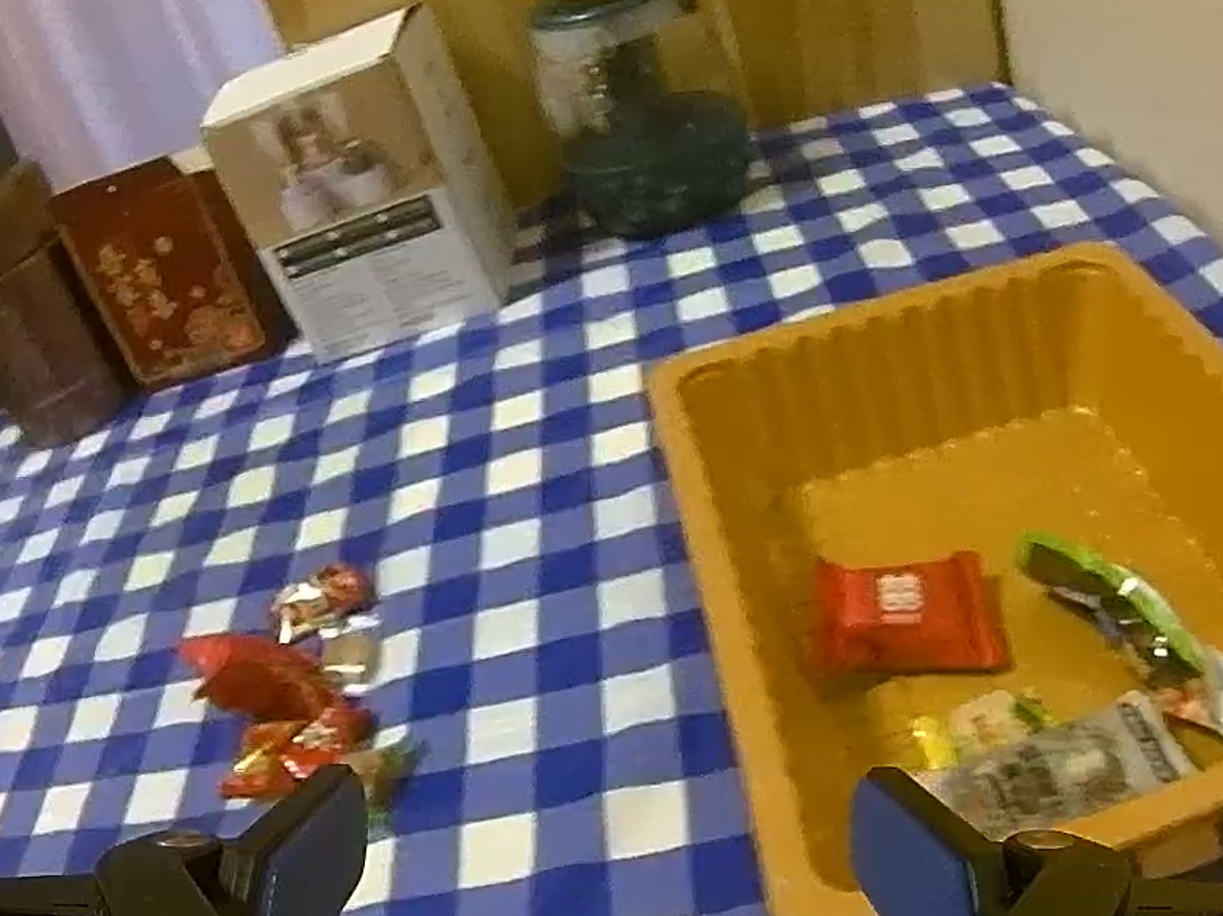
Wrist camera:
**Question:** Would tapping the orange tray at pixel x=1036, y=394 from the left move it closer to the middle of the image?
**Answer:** no

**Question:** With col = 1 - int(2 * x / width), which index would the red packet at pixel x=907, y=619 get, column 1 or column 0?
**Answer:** column 0

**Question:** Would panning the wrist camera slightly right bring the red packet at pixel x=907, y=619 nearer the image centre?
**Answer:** yes

